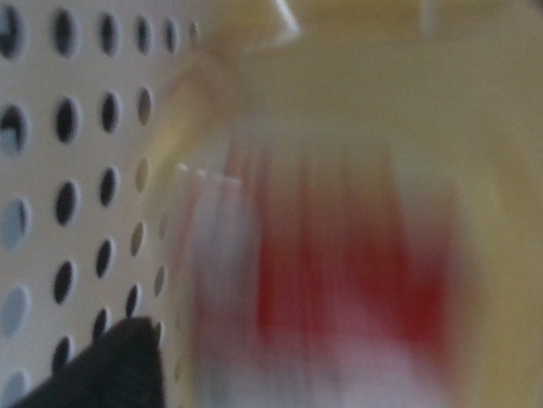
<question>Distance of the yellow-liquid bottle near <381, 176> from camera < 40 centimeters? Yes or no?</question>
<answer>yes</answer>
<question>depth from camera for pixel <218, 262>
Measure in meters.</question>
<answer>around 0.216 meters</answer>
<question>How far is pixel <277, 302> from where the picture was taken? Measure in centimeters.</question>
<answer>around 21.5 centimeters</answer>
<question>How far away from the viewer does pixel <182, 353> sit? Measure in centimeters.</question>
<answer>around 22.2 centimeters</answer>
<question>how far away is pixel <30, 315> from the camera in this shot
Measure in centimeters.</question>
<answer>around 15.0 centimeters</answer>
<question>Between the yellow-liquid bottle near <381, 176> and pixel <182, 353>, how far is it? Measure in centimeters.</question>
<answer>around 7.7 centimeters</answer>
